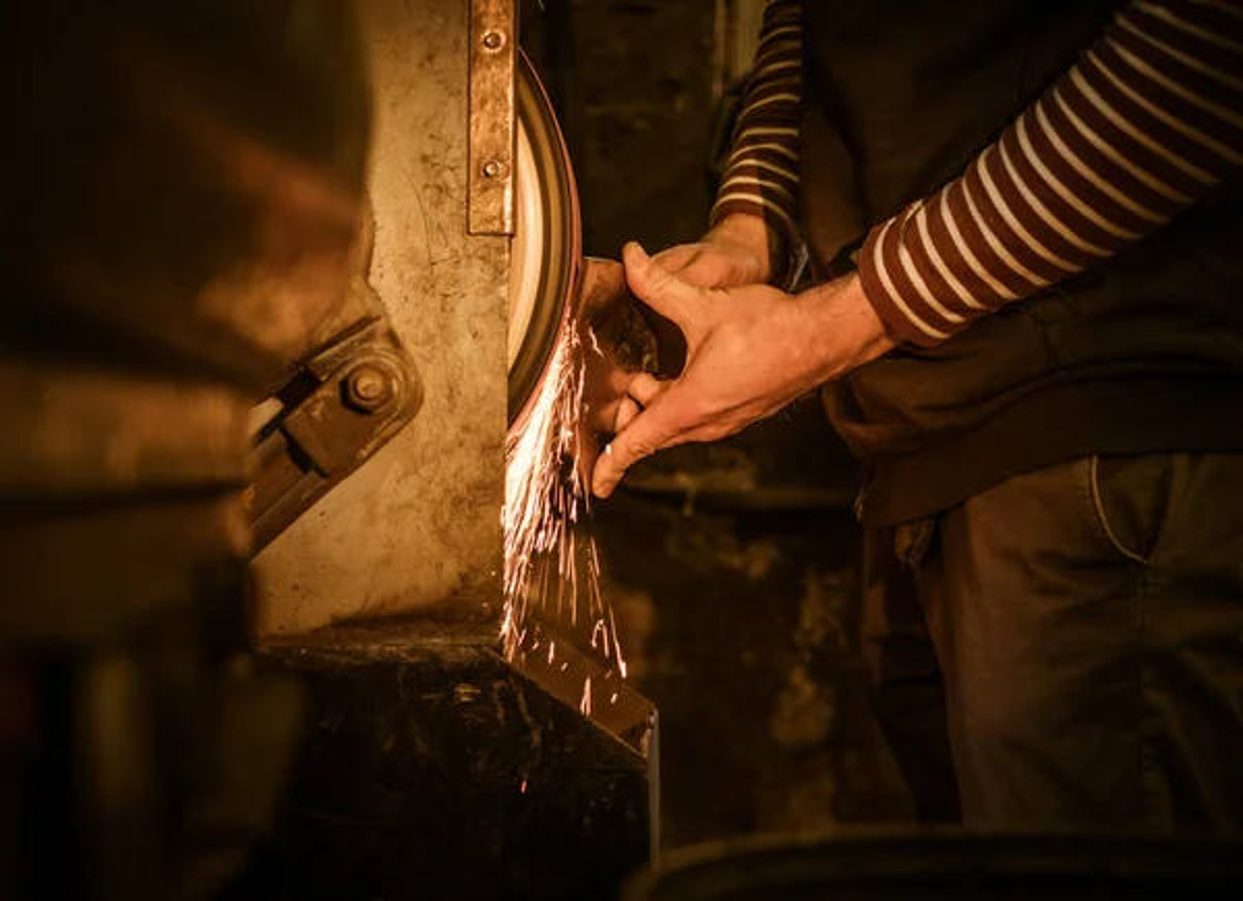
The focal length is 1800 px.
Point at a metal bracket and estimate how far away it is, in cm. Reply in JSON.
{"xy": [330, 421], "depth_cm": 104.6}
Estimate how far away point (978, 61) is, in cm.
125.4
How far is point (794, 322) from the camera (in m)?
1.250
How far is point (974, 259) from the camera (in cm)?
118.3
